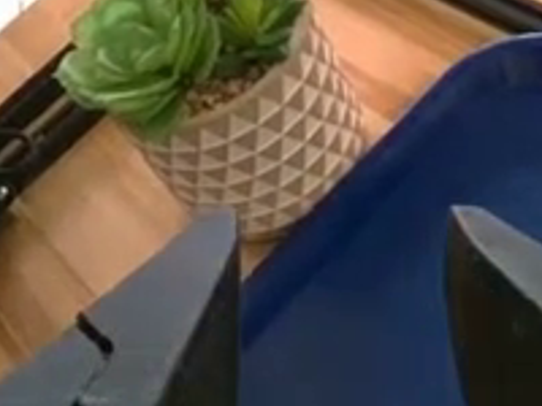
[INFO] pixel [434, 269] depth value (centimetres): 50.1
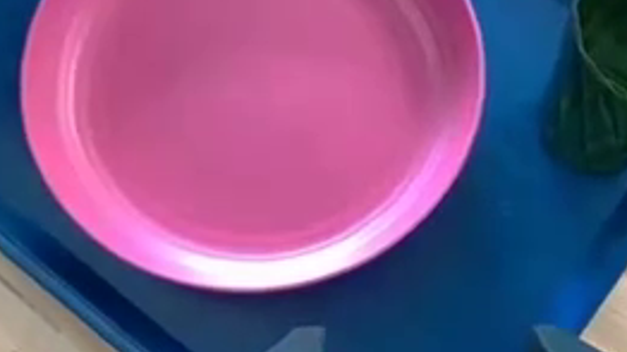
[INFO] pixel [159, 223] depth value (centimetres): 42.6
